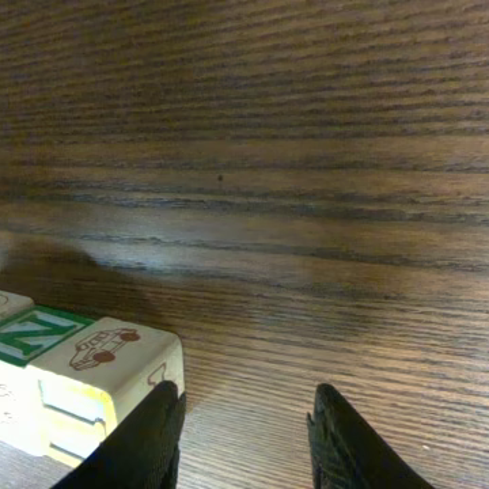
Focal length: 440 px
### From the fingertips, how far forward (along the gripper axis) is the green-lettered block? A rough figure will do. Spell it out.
Four centimetres

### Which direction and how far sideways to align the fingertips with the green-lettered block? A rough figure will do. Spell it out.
Left by seven centimetres

